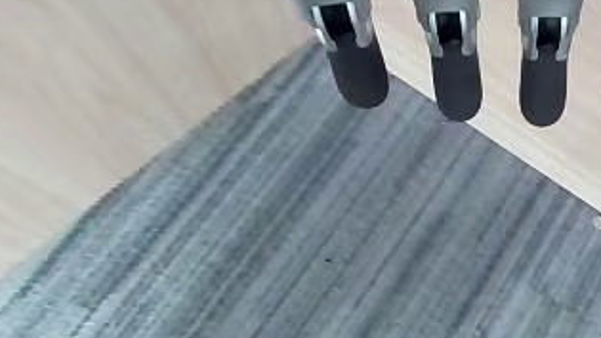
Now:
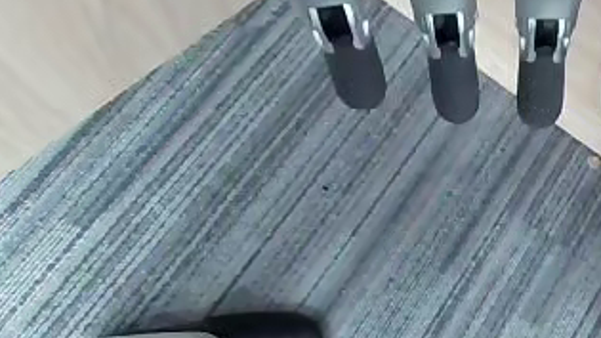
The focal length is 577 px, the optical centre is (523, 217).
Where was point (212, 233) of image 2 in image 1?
[216, 311]
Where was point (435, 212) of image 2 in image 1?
[439, 281]
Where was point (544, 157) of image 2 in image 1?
[549, 219]
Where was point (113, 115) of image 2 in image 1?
[121, 196]
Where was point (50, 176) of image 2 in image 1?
[59, 260]
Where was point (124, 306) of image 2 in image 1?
out of view
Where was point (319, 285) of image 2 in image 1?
out of view
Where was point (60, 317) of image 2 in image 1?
out of view
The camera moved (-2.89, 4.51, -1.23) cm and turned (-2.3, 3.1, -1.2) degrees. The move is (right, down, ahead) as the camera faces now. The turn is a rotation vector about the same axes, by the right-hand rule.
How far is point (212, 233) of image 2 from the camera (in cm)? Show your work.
In image 1: (216, 311)
Lens distortion: small
With the camera's turn undone = (216, 311) rotated by (2.3, -3.1, 1.2) degrees = (175, 283)
Shift in y = 283 − 233 = 50 px
Pixels from centre = 283 − 217 = 66 px
Depth = (focal length × move down − pixels from centre × move ahead) / shift = (577 × 4.51 − 66 × (-1.23)) / 50 = (2602.27 − (-81.18)) / 50 = 2683.45 / 50 = 53.7 cm
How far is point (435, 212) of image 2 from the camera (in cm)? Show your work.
In image 1: (439, 281)
Lens distortion: small
With the camera's turn undone = (439, 281) rotated by (2.3, -3.1, 1.2) degrees = (406, 256)
Shift in y = 256 − 212 = 44 px
Pixels from centre = 256 − 217 = 39 px
Depth = (focal length × move down − pixels from centre × move ahead) / shift = (577 × 4.51 − 39 × (-1.23)) / 44 = (2602.27 − (-47.97)) / 44 = 2650.24 / 44 = 60.2 cm
